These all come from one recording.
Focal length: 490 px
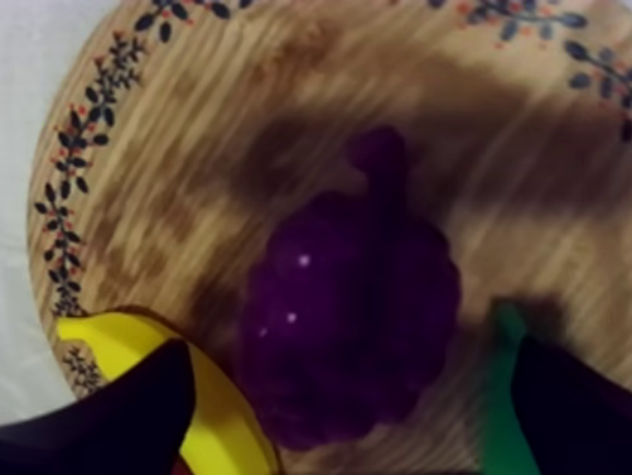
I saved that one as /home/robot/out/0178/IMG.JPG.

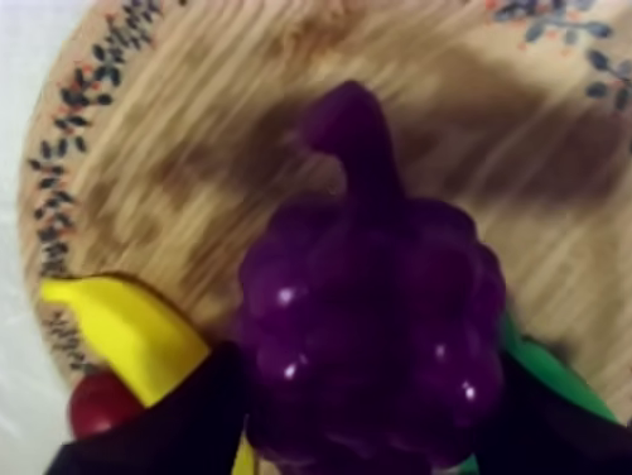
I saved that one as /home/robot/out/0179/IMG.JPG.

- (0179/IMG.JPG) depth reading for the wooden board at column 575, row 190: 157 millimeters.
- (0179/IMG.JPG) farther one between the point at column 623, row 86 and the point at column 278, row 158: The point at column 278, row 158.
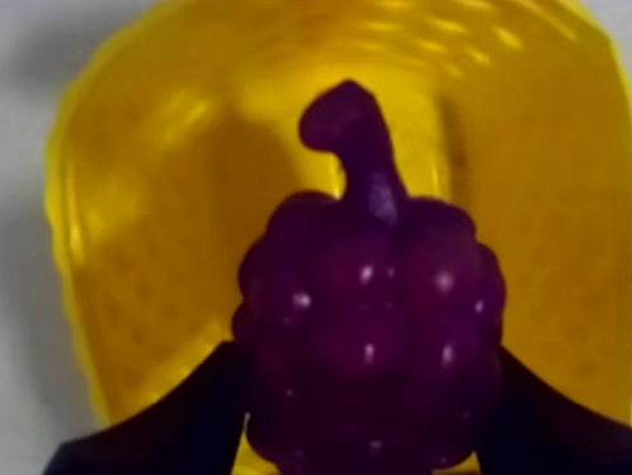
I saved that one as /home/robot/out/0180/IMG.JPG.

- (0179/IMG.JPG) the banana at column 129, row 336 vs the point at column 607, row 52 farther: The banana at column 129, row 336.
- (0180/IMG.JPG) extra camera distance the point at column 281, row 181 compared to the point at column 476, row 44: 69 millimeters.
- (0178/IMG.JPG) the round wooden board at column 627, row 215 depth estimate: 151 millimeters.
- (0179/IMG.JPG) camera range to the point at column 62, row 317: 227 millimeters.
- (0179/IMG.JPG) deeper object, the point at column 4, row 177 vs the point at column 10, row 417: The point at column 10, row 417.
